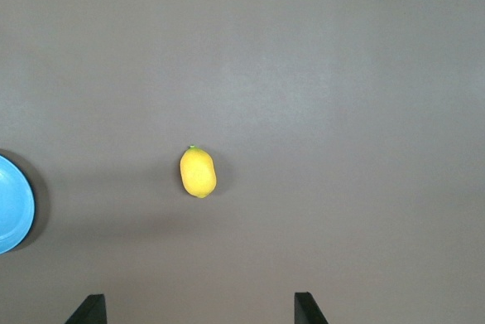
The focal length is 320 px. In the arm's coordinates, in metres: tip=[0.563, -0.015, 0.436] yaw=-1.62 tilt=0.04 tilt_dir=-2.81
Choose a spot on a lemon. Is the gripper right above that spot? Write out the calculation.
Lemon: pixel (199, 177)
Spot straight below the gripper: (210, 182)
Offset right in the picture ≈ -0.019 m
Offset up in the picture ≈ 0.008 m
Picture right, in the arm's axes = (cos(yaw), sin(yaw)) = (cos(-1.62), sin(-1.62)) = (-0.049, -0.999)
Picture up, in the arm's axes = (-sin(yaw), cos(yaw)) = (0.999, -0.049)
Move = offset right · picture right + offset up · picture up = -0.019 · (-0.049, -0.999) + 0.008 · (0.999, -0.049) = (0.009, 0.019) m
Goal = tip + move = (0.563, -0.015) + (0.009, 0.019) = (0.572, 0.004) m
Length of the move = √(0.009² + 0.019²) = 0.021 m
Lined up (within 0.02 m)? 0.021 ≥ 0.02, so no
